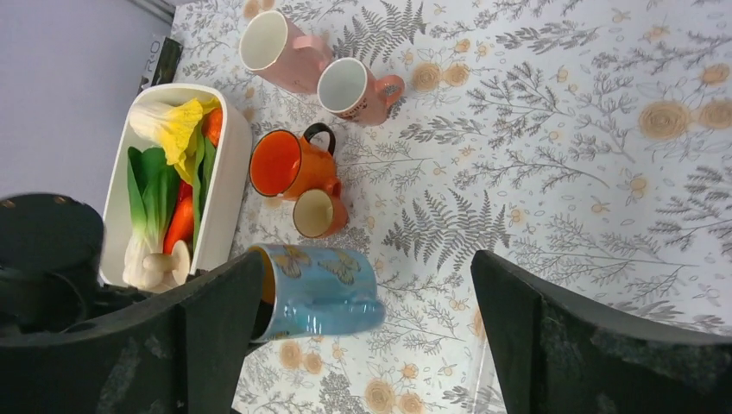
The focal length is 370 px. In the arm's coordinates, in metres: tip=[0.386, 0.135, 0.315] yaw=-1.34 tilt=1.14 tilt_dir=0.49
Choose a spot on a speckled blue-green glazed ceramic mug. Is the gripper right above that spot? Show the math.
Speckled blue-green glazed ceramic mug: pixel (318, 289)
Going straight down, the gripper lands at: (503, 274)
Error right in the image ≈ -0.120 m
Error up in the image ≈ -0.015 m
Image right, in the arm's axes = (cos(yaw), sin(yaw)) = (cos(-1.34), sin(-1.34)) = (0.229, -0.973)
Image up, in the arm's axes = (-sin(yaw), cos(yaw)) = (0.973, 0.229)
Move = error right × image right + error up × image up = -0.120 × (0.229, -0.973) + (-0.015) × (0.973, 0.229) = (-0.042, 0.113) m
Goal = tip + move = (0.386, 0.135) + (-0.042, 0.113) = (0.344, 0.248) m
Length of the move = √((-0.042)² + 0.113²) = 0.121 m
Lined up (within 0.02 m)? 0.121 ≥ 0.02, so no
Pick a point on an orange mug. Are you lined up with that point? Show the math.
Orange mug: pixel (286, 161)
Going straight down, the gripper lands at: (503, 274)
Error right in the image ≈ -0.278 m
Error up in the image ≈ 0.163 m
Image right, in the arm's axes = (cos(yaw), sin(yaw)) = (cos(-1.34), sin(-1.34)) = (0.229, -0.973)
Image up, in the arm's axes = (-sin(yaw), cos(yaw)) = (0.973, 0.229)
Move = error right × image right + error up × image up = -0.278 × (0.229, -0.973) + 0.163 × (0.973, 0.229) = (0.095, 0.308) m
Goal = tip + move = (0.386, 0.135) + (0.095, 0.308) = (0.481, 0.443) m
Length of the move = √(0.095² + 0.308²) = 0.322 m
Lined up (within 0.02 m)? 0.322 ≥ 0.02, so no
